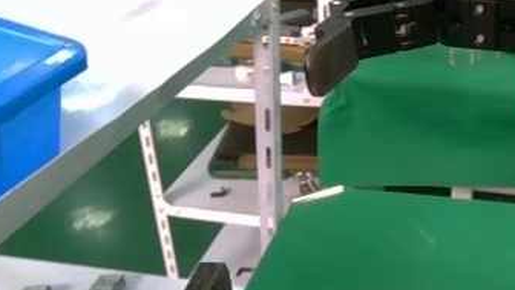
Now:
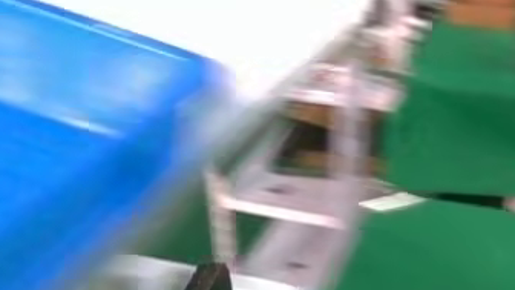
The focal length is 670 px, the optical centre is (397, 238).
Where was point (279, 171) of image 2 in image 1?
[220, 175]
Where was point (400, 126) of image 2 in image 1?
[330, 121]
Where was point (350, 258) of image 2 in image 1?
[275, 252]
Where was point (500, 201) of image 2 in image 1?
[440, 191]
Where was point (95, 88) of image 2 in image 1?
out of view
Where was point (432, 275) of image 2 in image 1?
[360, 264]
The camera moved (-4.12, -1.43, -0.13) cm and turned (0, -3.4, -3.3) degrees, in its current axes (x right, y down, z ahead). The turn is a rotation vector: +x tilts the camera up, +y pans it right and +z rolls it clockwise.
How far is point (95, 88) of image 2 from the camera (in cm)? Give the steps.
Match in image 1: out of view, so can't triangulate
Estimated depth ≈ 40.7 cm
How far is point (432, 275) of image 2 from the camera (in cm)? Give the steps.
Match in image 1: (360, 264)
Lens distortion: small
Without the rotation = (360, 264) rotated by (0, 3.4, 3.3) degrees = (398, 263)
Disparity in x = 398 - 432 = -34 px
Pixels from centre = 398 - 397 = 1 px
Depth = (focal length * move right - pixels from centre * move ahead) / disparity = (670 * (-4.12) - 1 * (-0.13)) / (-34) = (-2760.4 - (-0.13)) / (-34) = -2760.27 / (-34) = 81.2 cm
